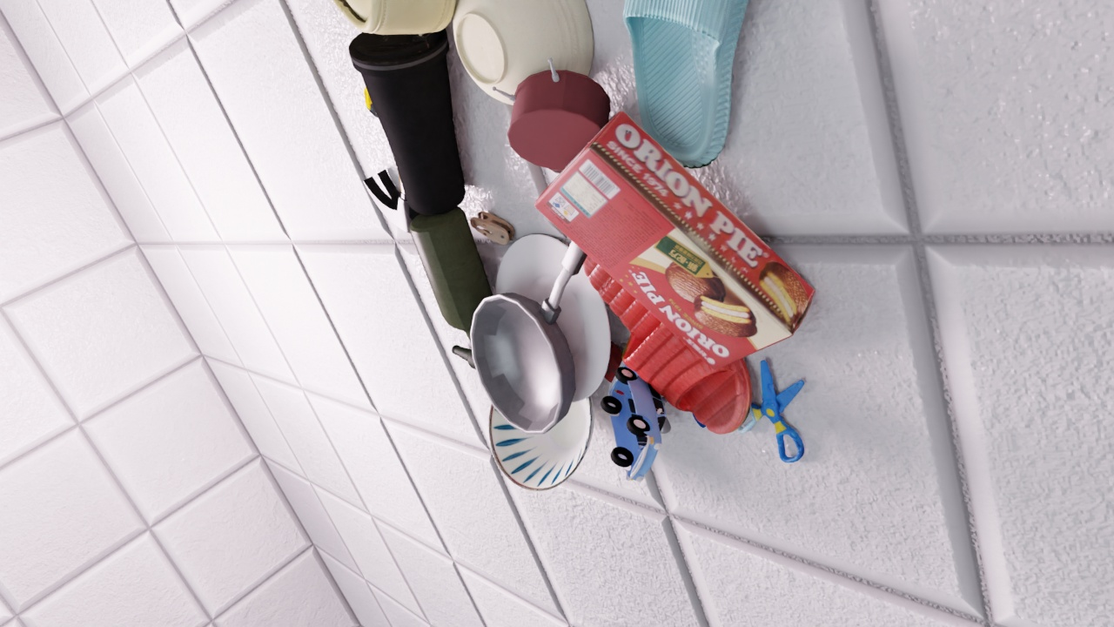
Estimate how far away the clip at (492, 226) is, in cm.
98.5
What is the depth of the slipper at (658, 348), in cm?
82.4
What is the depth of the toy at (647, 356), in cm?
91.4
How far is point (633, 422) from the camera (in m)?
0.813
